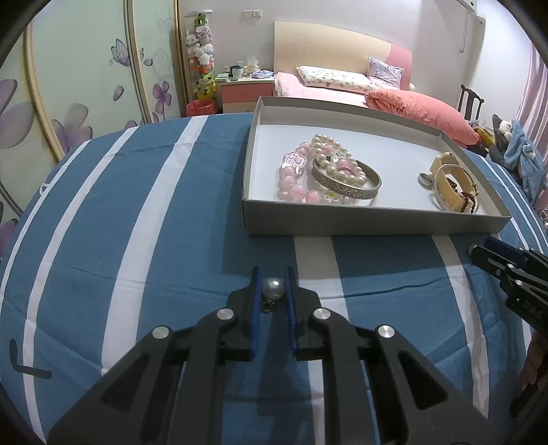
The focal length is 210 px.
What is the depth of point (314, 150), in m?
0.19
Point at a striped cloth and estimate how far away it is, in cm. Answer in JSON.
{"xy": [134, 240], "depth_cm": 14.1}
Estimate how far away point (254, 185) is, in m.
0.18
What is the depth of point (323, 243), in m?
0.15
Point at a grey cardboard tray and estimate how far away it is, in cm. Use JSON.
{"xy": [400, 147], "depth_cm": 25.0}
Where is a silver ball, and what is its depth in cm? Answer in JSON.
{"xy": [273, 286], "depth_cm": 11.7}
